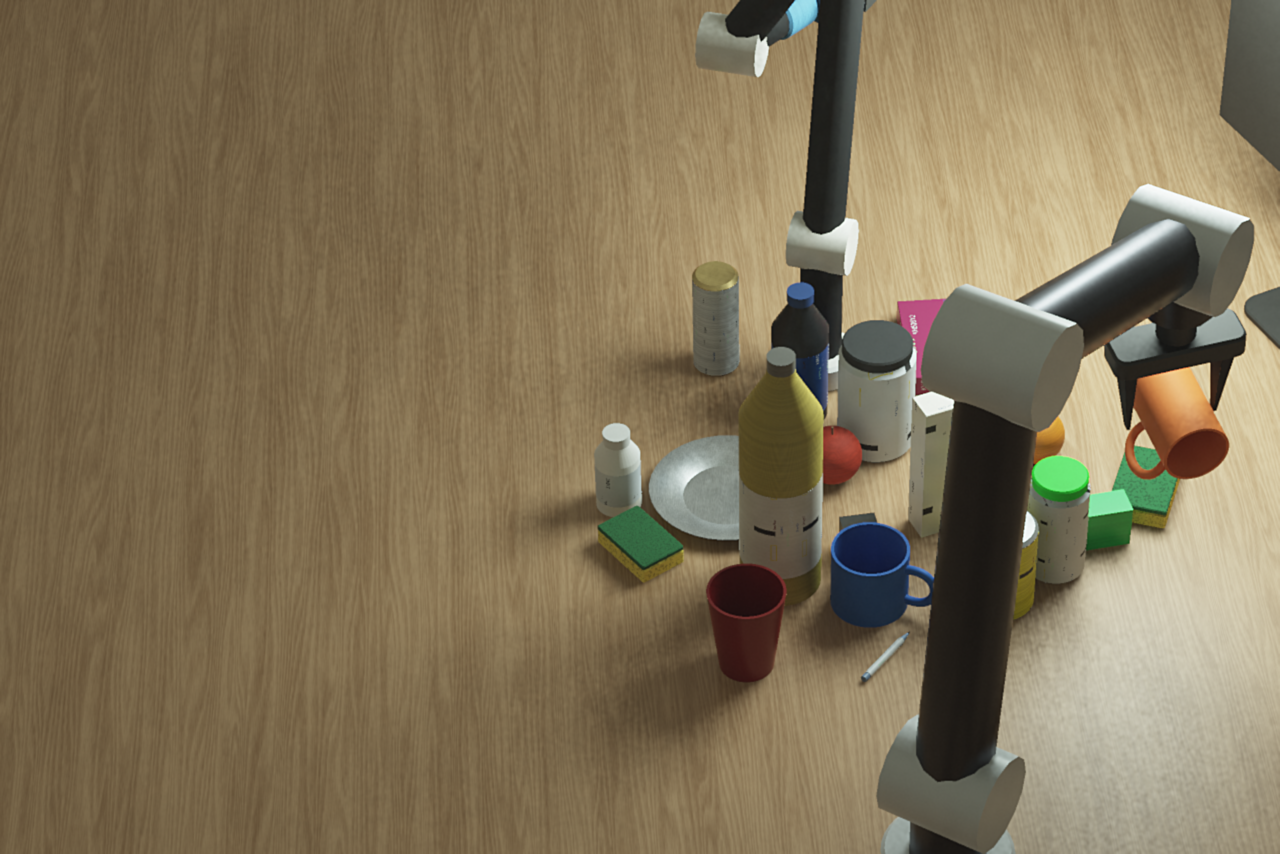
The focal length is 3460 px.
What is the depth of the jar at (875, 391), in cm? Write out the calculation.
Physical size ≈ 16.0 cm
Opposite edges: (875, 461), (877, 320)
Size in pixels = √((877 - 875)² + (461 - 320)²) = 141 px
Depth = focal length · physical size / size in pixels = 3460 · 16.0 / 141 = 392.6 cm
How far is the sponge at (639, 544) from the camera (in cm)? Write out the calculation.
Physical size ≈ 6.1 cm
Opposite edges: (622, 563), (658, 524)
Size in pixels = √((658 - 622)² + (563 - 524)²) = 53 px
Depth = focal length · physical size / size in pixels = 3460 · 6.1 / 53 = 398.2 cm
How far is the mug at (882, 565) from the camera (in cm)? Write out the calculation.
Physical size ≈ 10.9 cm
Opposite edges: (882, 524), (882, 625)
Size in pixels = 625 - 524 = 101 px
Depth = focal length · physical size / size in pixels = 3460 · 10.9 / 101 = 373.4 cm
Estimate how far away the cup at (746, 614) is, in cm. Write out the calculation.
Physical size ≈ 12.3 cm
Opposite edges: (746, 563), (746, 681)
Size in pixels = 681 - 563 = 118 px
Depth = focal length · physical size / size in pixels = 3460 · 12.3 / 118 = 360.7 cm
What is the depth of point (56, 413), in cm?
397.5
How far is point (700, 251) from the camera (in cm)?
417.3
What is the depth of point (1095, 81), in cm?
441.9
